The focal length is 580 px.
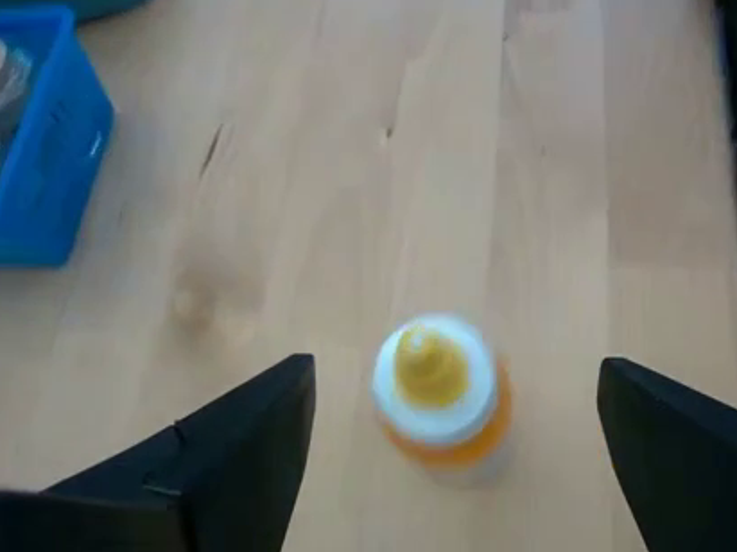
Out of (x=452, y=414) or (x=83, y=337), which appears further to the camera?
(x=83, y=337)

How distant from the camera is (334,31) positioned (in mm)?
302

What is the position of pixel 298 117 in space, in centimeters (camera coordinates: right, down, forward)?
(-3.3, -7.7, 28.5)

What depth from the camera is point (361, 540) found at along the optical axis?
0.670 feet

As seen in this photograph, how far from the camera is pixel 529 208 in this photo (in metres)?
0.241

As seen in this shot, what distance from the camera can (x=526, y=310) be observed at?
0.224 metres

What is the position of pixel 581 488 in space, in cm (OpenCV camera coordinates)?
(7.4, 7.4, 19.6)

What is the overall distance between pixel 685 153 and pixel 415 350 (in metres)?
0.182

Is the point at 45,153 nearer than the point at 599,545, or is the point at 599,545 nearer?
the point at 599,545

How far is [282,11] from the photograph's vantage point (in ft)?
1.034

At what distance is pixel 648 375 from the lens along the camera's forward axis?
9.4 centimetres

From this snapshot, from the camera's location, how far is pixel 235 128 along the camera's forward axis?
29.0cm

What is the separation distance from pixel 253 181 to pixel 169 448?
21.8cm

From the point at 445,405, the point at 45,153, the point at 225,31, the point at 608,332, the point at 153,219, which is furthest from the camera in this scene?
the point at 225,31

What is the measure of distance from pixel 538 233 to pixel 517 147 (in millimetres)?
43

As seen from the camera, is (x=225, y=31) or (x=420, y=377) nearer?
(x=420, y=377)

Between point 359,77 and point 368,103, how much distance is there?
1.7 centimetres

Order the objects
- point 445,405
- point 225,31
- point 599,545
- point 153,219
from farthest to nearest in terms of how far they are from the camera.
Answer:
1. point 225,31
2. point 153,219
3. point 599,545
4. point 445,405

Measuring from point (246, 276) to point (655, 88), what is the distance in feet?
0.655

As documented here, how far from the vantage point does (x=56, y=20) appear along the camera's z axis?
262 mm

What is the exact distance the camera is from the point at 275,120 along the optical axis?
11.27 inches

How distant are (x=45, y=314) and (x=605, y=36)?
11.37 inches

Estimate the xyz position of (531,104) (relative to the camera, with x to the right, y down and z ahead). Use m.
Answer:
(0.075, -0.078, 0.261)
